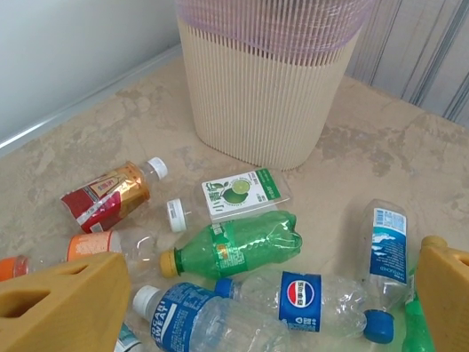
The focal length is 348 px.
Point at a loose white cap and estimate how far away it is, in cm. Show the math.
Pixel: (177, 211)
Endpoints: (173, 200), (180, 231)
Size in pixels = √((180 − 173)² + (231 − 200)²) = 32 px
Actual size ≈ 3.9 cm
Depth = focal length × actual size / size in pixels = 348 × 3.9 / 32 = 42.4 cm
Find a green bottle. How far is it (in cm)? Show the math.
Pixel: (235, 247)
Endpoints: (160, 264), (297, 233)
Size in pixels = √((297 − 160)² + (264 − 233)²) = 140 px
Actual size ≈ 15.7 cm
Depth = focal length × actual size / size in pixels = 348 × 15.7 / 140 = 39.0 cm
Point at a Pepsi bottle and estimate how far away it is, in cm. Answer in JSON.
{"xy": [315, 300], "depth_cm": 34.1}
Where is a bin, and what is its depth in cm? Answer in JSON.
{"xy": [270, 78], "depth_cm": 40.5}
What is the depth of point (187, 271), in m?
0.388
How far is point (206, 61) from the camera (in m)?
0.427
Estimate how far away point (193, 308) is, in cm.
31.8
